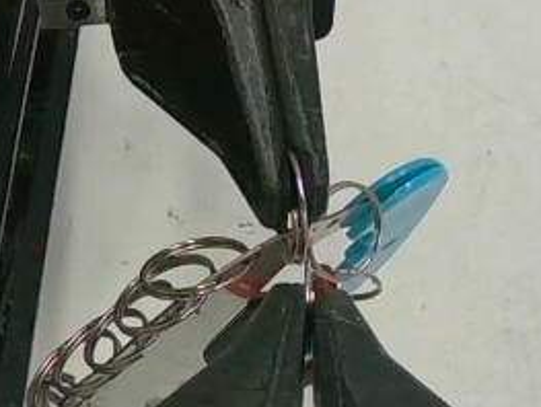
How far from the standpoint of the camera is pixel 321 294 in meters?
0.139

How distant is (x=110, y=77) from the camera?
19.79 inches

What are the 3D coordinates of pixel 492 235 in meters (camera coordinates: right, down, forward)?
(0.140, 0.020, 0.502)

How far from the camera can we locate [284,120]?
16.1cm

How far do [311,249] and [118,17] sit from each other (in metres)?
0.083

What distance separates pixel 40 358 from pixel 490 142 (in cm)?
31.2

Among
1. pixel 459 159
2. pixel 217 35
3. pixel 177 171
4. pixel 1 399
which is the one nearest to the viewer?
pixel 217 35

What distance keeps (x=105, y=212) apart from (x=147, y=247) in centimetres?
3.1

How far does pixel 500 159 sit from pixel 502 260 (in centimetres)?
7.4

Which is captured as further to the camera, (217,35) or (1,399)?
(1,399)

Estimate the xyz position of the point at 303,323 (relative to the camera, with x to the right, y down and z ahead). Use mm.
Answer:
(6, 20, 133)

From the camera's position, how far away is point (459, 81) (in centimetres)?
55.4

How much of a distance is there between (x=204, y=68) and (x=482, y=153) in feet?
1.219

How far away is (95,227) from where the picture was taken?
45.6 cm

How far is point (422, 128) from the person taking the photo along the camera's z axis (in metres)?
0.529

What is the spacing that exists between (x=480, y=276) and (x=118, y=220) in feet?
0.711

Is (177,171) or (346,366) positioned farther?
(177,171)

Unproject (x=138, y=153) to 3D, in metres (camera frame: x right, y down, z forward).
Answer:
(-0.076, -0.029, 0.482)

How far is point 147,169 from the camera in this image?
18.81 inches

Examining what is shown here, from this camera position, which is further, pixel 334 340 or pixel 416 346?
pixel 416 346

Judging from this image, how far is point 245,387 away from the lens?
0.311 feet

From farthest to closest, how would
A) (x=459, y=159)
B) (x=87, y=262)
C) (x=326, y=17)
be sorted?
(x=459, y=159)
(x=87, y=262)
(x=326, y=17)

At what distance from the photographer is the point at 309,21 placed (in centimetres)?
16.5
